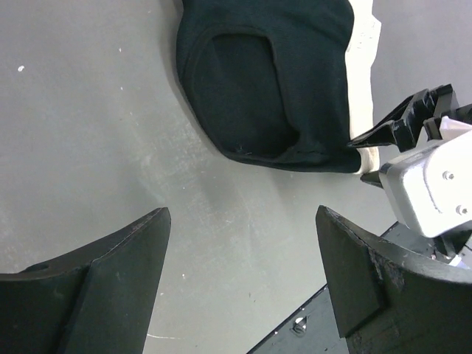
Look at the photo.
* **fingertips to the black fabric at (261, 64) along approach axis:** 16.4 centimetres
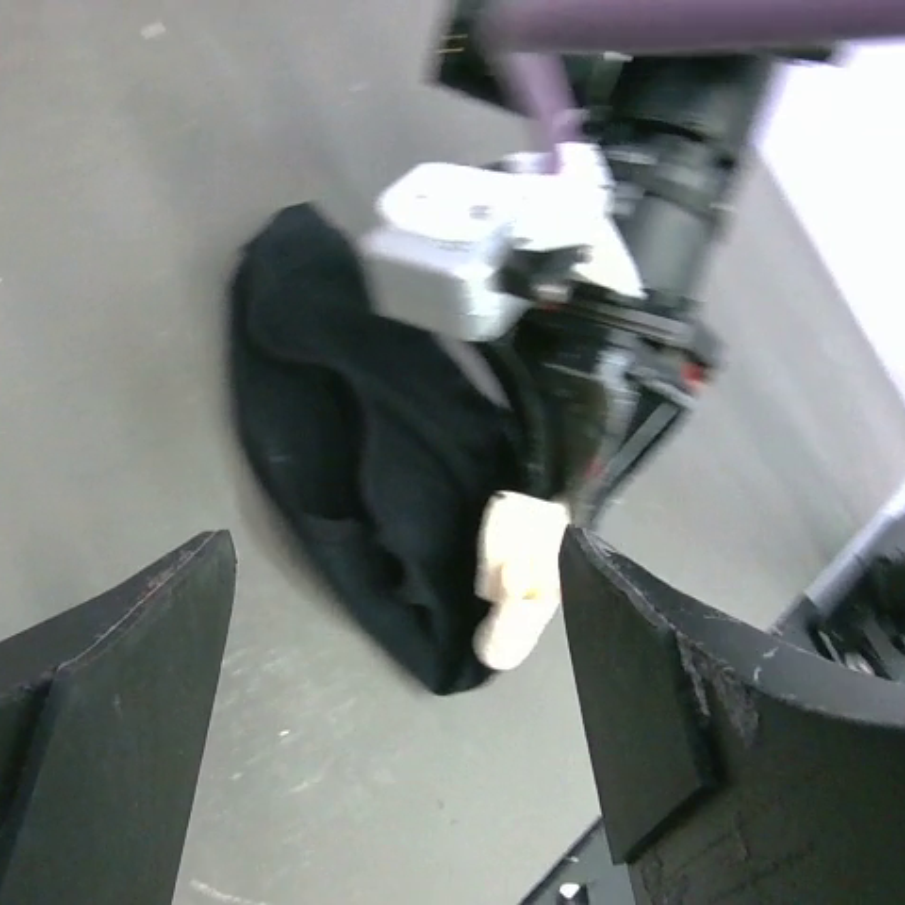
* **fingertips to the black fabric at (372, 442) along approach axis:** 11.7 centimetres
